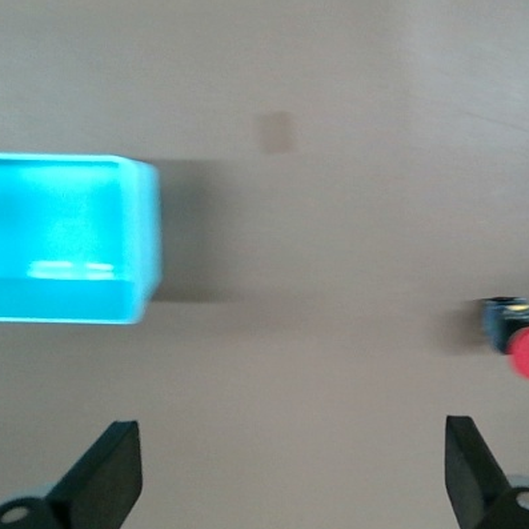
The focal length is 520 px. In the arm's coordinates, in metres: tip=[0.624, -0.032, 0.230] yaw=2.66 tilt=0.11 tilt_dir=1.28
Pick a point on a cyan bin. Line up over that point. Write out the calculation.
Cyan bin: pixel (144, 229)
Where the gripper would land: (307, 255)
Gap right in the image ≈ -0.112 m
Gap up in the image ≈ 0.029 m
Image right, in the arm's axes = (cos(yaw), sin(yaw)) = (cos(2.66), sin(2.66)) = (-0.886, 0.463)
Image up, in the arm's axes = (-sin(yaw), cos(yaw)) = (-0.463, -0.886)
Move = gap right × image right + gap up × image up = -0.112 × (-0.886, 0.463) + 0.029 × (-0.463, -0.886) = (0.086, -0.078) m
Goal = tip + move = (0.624, -0.032) + (0.086, -0.078) = (0.710, -0.110) m
Distance to move = √(0.086² + (-0.078)²) = 0.116 m
Lined up before moving (within 0.02 m)? 0.116 ≥ 0.02, so no
